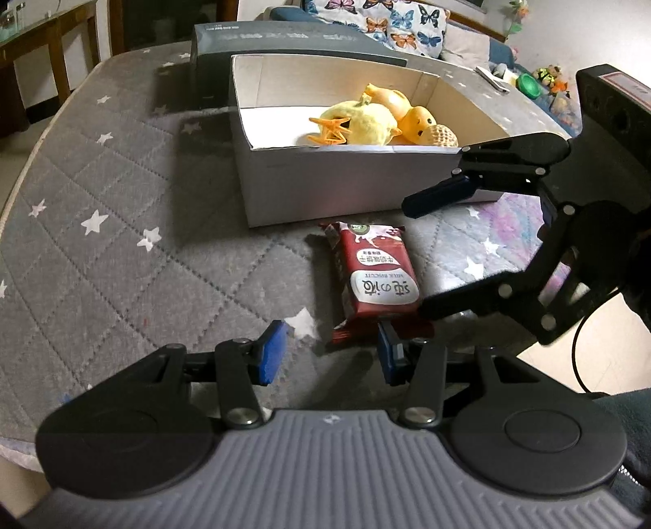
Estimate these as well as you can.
### Depth estimate for point (164,121), please. Report lengths in inches.
10.6 inches

### How far would I have to move to get from point (232,144) to point (558,147) in a straight line (inches)?
10.7 inches

### Depth estimate for point (488,97), please. Report lengths in inches.
22.0 inches

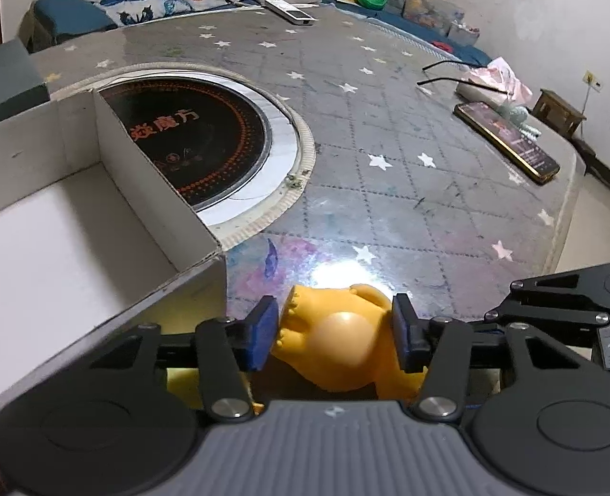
### Depth estimate for point (119,106), please. Report lengths in inches.
11.8 inches

### How far would I have to move to get from point (541,108) to point (99,111) in a straight line (inches)?
98.7 inches

### Depth estimate for point (541,108), please. Report lengths in inches.
72.3 inches

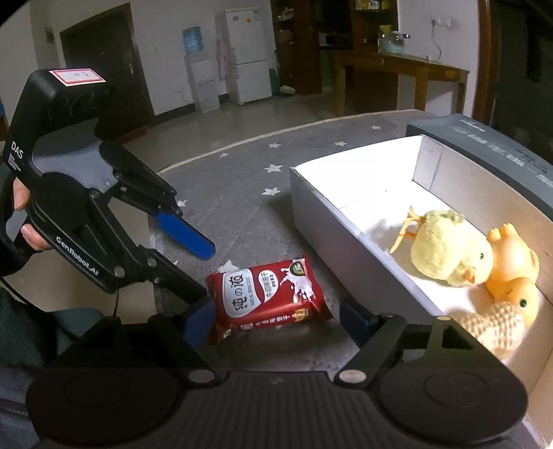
### Depth estimate for point (438,162), please. Report lengths in inches.
9.4 inches

### How far would I have to move to get from point (226,69) to point (169,341) in a straight line (inches)?
142.6 inches

### Depth estimate for point (226,69), please. Report lengths in inches.
111.3 inches

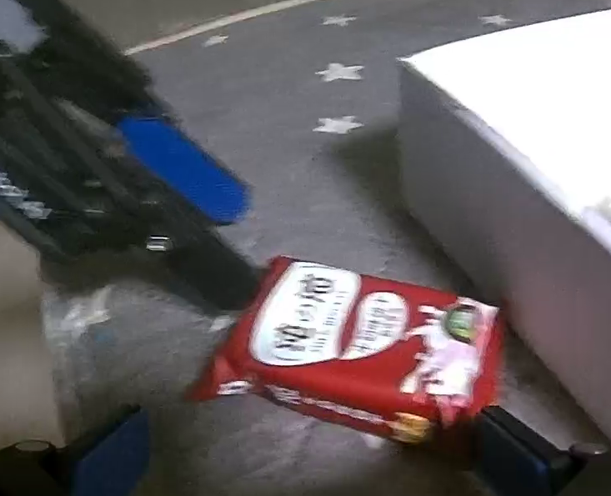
### Depth estimate for point (291,238), please. Report lengths in inches.
9.6 inches

### How far would I have to move to get from point (446,109) to point (283,475) in a straight line (inches)?
4.7 inches

### Depth estimate for point (596,51), please. Report lengths in inches.
9.3 inches

